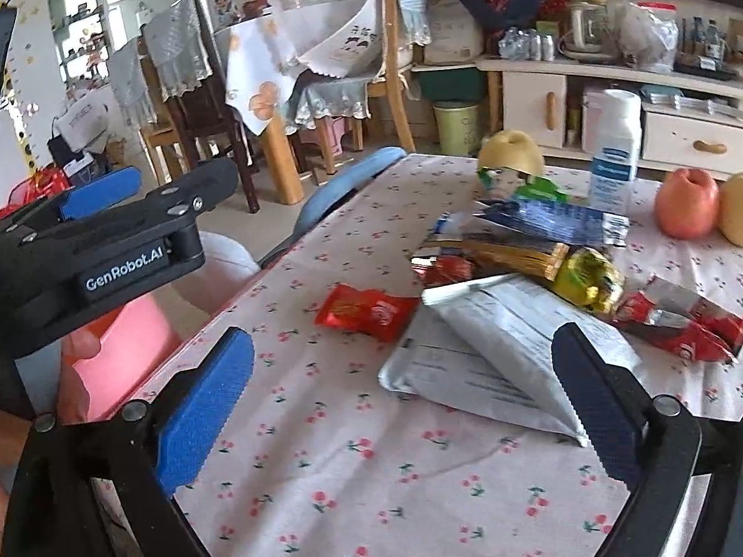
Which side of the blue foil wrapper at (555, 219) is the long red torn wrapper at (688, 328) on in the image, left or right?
right

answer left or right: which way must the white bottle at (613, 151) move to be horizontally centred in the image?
left

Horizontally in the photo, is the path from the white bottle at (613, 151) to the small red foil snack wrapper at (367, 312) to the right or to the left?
left

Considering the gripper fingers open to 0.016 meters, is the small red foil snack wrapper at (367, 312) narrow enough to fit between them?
No

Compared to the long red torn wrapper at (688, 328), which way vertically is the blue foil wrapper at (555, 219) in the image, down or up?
up

